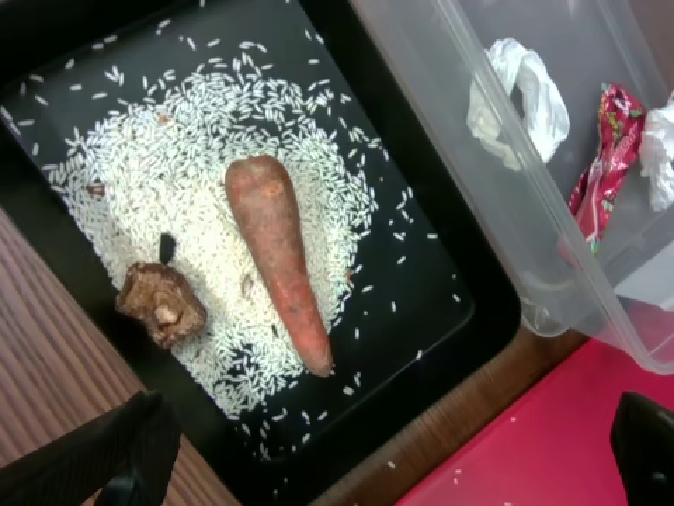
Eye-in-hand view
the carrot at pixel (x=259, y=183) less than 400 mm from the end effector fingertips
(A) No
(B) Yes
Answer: B
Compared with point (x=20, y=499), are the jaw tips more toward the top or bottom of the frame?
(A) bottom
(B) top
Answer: B
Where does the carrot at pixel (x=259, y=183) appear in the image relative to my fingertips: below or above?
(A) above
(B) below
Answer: A
